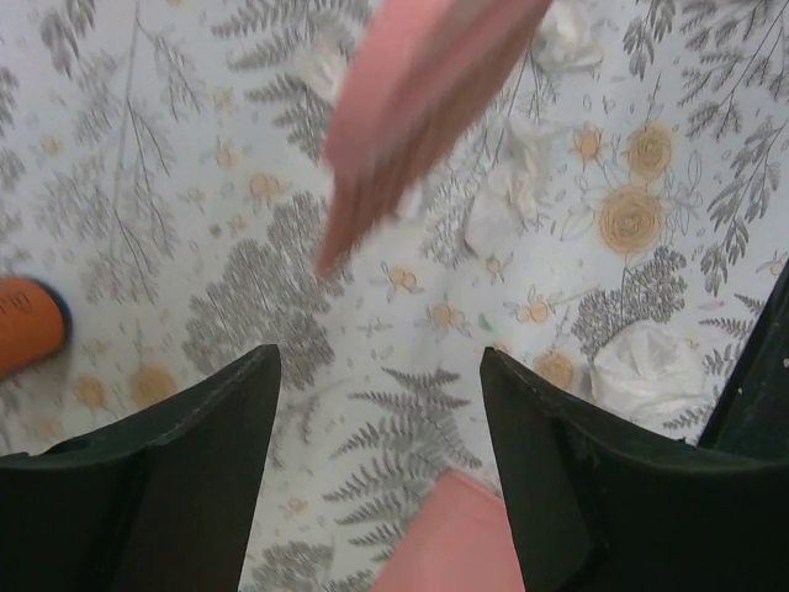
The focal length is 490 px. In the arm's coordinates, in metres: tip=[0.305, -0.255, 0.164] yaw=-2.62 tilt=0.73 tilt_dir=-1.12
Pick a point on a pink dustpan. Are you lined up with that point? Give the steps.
Pink dustpan: pixel (456, 549)
Where the gripper would land, going straight down: (367, 294)
Offset right in the picture ≈ 0.061 m
Offset up in the picture ≈ -0.176 m
Picture right, in the arm's axes = (cos(yaw), sin(yaw)) = (cos(-2.62), sin(-2.62)) = (-0.867, -0.498)
Picture up, in the arm's axes = (-sin(yaw), cos(yaw)) = (0.498, -0.867)
Move = offset right · picture right + offset up · picture up = 0.061 · (-0.867, -0.498) + (-0.176) · (0.498, -0.867) = (-0.141, 0.122) m
New position = tip + move = (0.305, -0.255) + (-0.141, 0.122) = (0.164, -0.133) m
Length of the move = √((-0.141)² + 0.122²) = 0.186 m
Lined up (within 0.02 m)? 0.186 ≥ 0.02, so no
